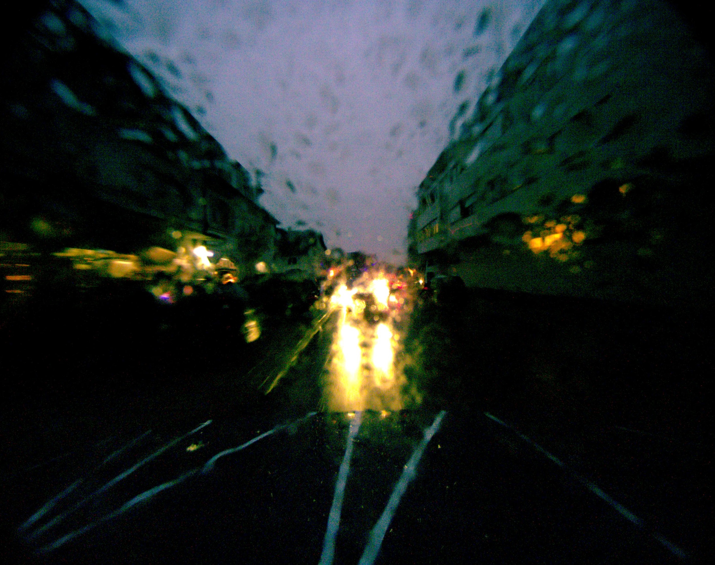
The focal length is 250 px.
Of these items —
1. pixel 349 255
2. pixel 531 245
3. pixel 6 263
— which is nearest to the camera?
pixel 6 263

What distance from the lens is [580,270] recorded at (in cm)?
864

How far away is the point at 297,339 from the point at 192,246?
886 centimetres

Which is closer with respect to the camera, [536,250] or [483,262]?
[536,250]

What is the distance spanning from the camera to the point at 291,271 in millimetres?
39570

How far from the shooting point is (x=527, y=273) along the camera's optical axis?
37.4ft

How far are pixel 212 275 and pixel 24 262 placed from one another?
7.04 meters

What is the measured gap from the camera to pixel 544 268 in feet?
33.8

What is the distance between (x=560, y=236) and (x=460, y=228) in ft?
24.2

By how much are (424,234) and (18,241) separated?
82.7ft

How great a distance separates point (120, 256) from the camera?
844 centimetres

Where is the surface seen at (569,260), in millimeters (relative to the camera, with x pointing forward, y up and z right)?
(9088, 915, 7619)

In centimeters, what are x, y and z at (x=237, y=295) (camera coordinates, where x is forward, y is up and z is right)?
(532, -21, -257)

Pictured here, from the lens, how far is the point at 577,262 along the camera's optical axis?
8.76 meters

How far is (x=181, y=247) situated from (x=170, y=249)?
28.3 inches

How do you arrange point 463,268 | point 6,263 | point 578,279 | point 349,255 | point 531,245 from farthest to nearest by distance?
point 349,255 > point 463,268 > point 531,245 > point 578,279 > point 6,263

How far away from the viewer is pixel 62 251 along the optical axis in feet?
22.2

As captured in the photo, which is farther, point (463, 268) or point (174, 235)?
point (463, 268)

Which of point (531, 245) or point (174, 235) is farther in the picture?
point (531, 245)

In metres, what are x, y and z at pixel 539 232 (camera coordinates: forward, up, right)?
(10.56, 2.20, 7.61)

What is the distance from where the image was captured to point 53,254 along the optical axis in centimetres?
703

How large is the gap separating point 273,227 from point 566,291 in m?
23.1

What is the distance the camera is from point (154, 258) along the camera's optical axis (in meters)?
9.92
